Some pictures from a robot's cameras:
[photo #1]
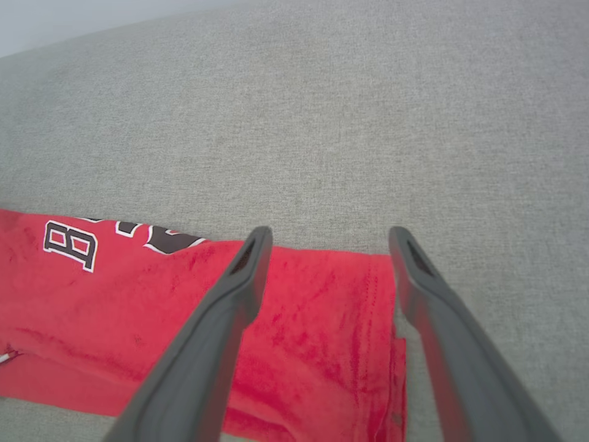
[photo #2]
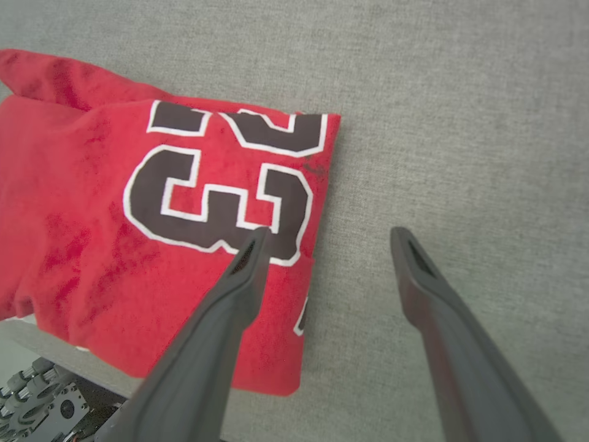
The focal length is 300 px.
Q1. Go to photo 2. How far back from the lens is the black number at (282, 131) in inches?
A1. 5.4

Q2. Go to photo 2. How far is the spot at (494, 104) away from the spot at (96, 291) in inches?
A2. 8.2

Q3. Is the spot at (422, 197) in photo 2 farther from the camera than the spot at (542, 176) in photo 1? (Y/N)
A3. N

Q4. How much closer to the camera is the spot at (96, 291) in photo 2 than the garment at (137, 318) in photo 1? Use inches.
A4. 2.7

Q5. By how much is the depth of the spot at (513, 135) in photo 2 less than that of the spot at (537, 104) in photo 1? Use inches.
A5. 2.8

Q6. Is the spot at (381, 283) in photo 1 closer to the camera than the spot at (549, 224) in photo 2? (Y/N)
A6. N

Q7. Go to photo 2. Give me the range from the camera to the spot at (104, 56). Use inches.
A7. 8.5

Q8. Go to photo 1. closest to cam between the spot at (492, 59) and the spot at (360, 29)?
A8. spot at (492, 59)

